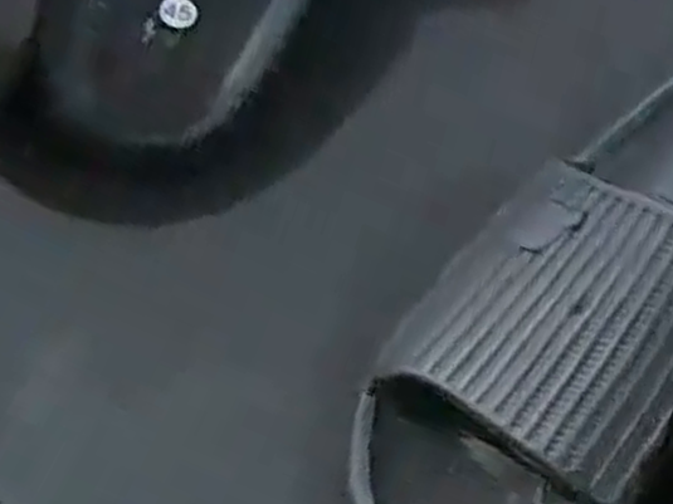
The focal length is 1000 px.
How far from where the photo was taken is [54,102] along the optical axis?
15.57 inches

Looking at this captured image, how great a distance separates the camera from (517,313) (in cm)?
29.5

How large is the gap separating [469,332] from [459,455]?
1.46 inches

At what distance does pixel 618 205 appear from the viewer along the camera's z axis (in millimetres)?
287

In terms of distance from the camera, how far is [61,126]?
39.5cm

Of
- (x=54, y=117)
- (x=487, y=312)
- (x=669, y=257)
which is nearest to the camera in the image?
(x=669, y=257)

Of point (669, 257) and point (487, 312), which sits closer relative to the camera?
point (669, 257)

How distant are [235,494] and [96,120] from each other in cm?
15.4

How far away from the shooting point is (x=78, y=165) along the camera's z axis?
395 millimetres

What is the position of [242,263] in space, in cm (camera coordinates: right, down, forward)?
(-3.5, 0.5, 41.6)

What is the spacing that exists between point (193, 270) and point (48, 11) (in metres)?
0.11

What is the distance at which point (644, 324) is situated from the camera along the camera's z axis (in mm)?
272

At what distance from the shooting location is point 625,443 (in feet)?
0.87

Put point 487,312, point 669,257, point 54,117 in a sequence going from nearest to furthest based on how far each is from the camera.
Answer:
point 669,257
point 487,312
point 54,117

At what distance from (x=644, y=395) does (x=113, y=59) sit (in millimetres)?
242

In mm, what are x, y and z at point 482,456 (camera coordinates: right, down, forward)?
(42, 59, 285)

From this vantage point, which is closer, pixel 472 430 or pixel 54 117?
pixel 472 430

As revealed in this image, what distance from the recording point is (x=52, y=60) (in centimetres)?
39.7

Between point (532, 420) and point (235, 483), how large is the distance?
6.81 inches

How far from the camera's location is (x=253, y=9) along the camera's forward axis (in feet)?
1.37

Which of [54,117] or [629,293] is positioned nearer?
[629,293]

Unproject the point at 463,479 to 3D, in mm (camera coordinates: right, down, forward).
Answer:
(37, 66, 287)

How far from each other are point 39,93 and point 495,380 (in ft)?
0.68
